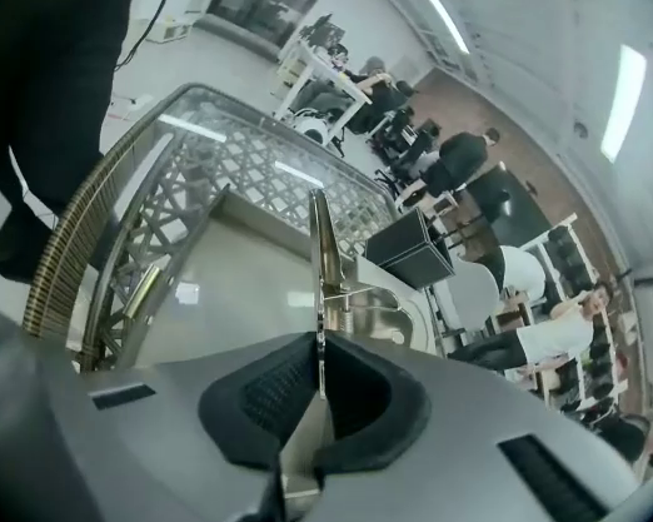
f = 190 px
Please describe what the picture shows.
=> The picture shows a tilted, wide-angle view from a gripper facing a glass-topped table with a woven edge, on which a light-coloured tray, a dark box and a shiny metallic item can be seen, while several people sit or stand in a bright room beyond.
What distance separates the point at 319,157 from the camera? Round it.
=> The point at 319,157 sits about 0.4 metres away.
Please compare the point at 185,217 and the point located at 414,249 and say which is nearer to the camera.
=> It looks like the point at 185,217 is nearer.
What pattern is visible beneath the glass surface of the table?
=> An open, crisscrossing lattice pattern is visible beneath the glass.
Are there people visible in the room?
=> Yes, several people are visible in the room.
